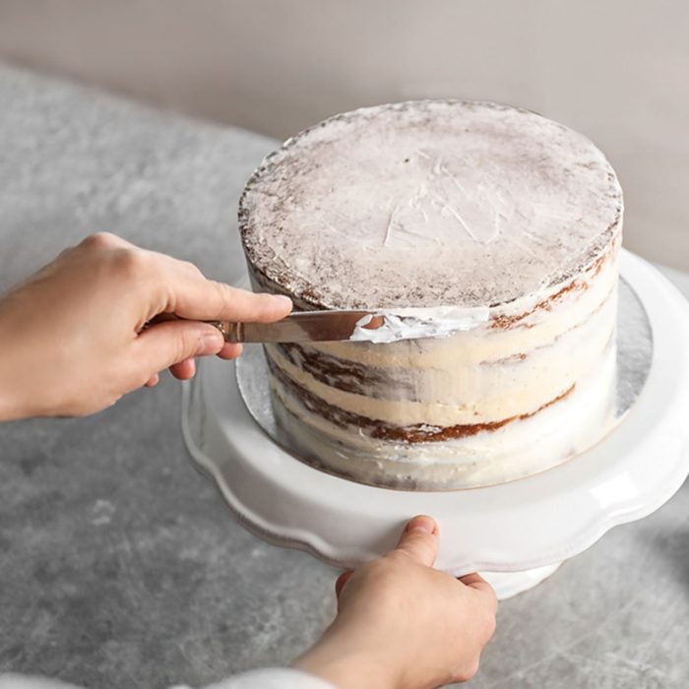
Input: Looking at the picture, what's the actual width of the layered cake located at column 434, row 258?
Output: 185mm.
